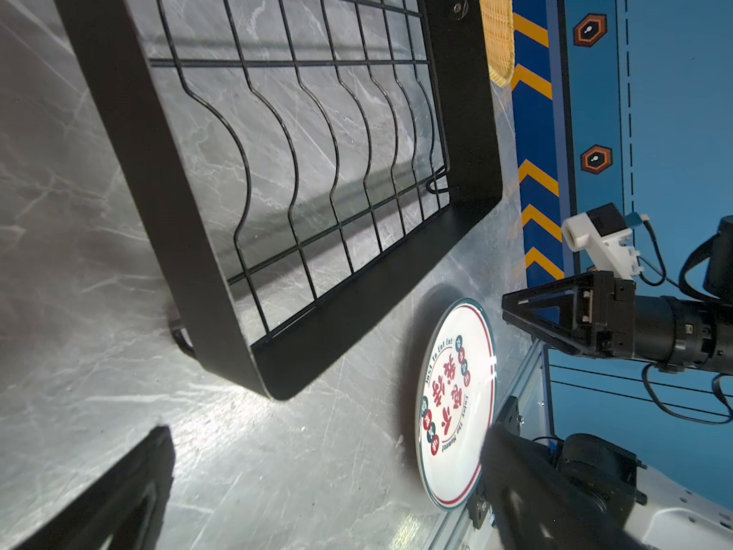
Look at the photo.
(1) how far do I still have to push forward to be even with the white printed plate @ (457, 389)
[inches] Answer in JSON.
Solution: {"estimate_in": 8.4}
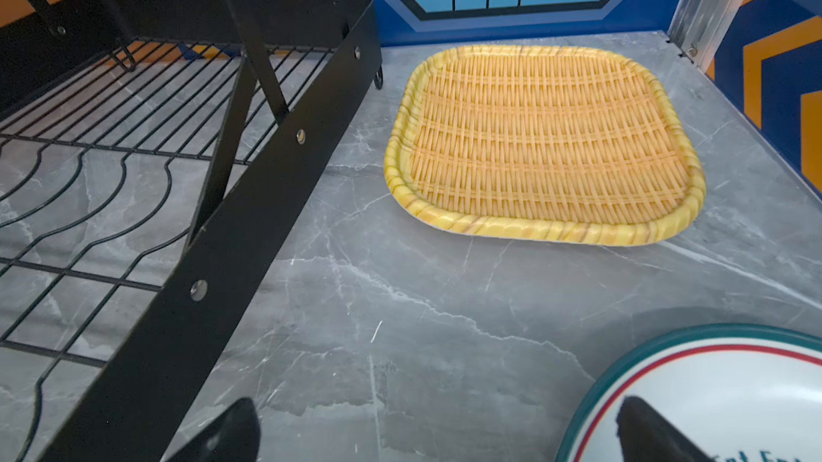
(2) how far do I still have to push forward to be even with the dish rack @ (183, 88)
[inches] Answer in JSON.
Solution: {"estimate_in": 11.5}
